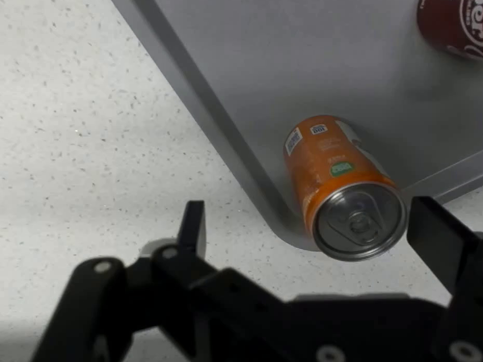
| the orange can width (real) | 5.1 cm |
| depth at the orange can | 22.2 cm |
